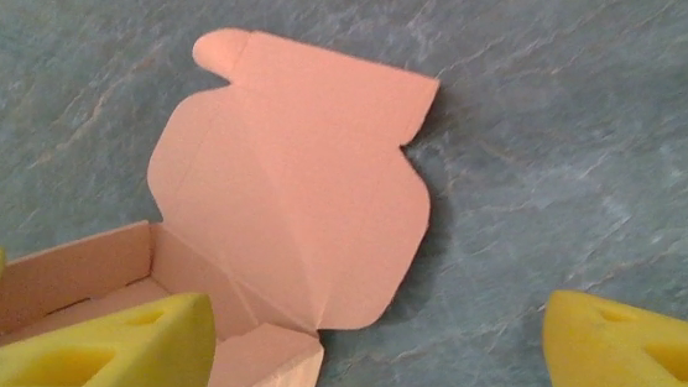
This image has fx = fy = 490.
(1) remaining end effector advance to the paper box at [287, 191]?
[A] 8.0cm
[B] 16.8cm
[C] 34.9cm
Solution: [B] 16.8cm
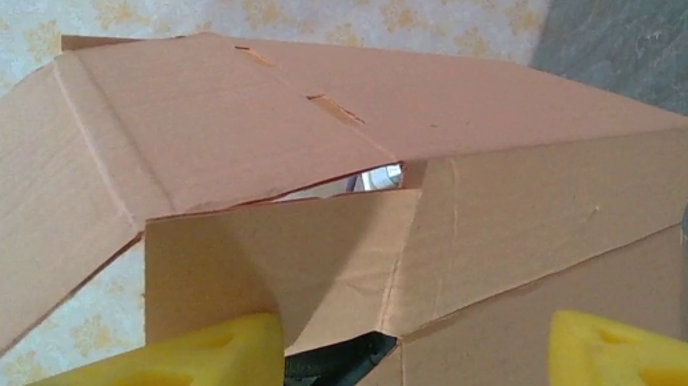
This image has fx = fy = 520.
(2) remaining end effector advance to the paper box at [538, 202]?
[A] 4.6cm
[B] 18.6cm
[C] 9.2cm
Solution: [A] 4.6cm
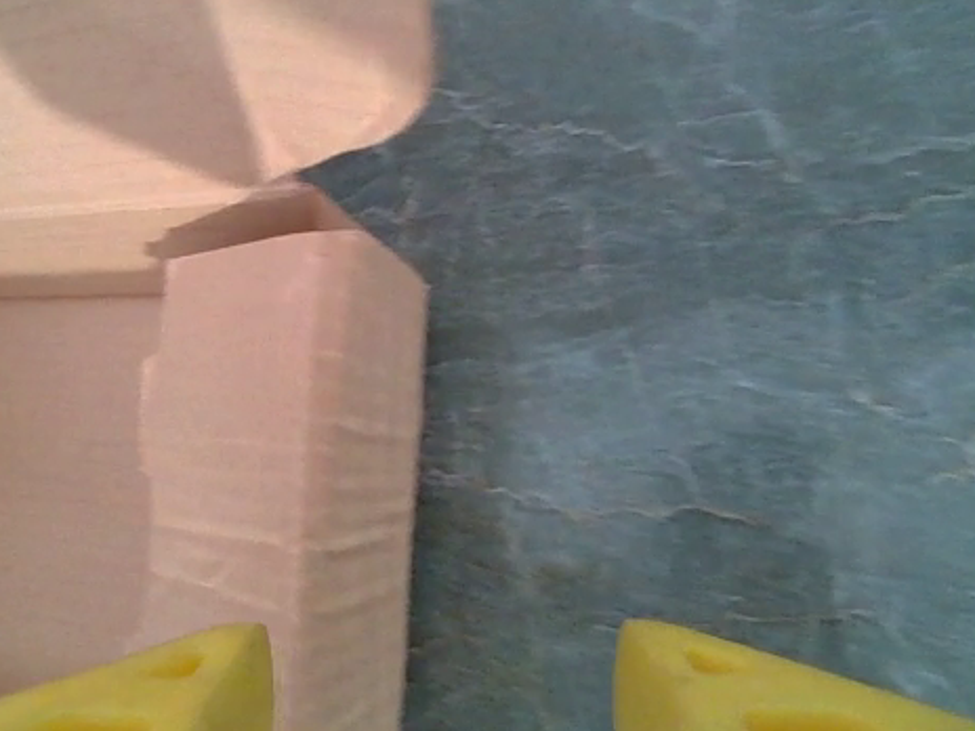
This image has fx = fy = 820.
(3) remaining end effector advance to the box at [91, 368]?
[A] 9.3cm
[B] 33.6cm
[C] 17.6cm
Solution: [A] 9.3cm
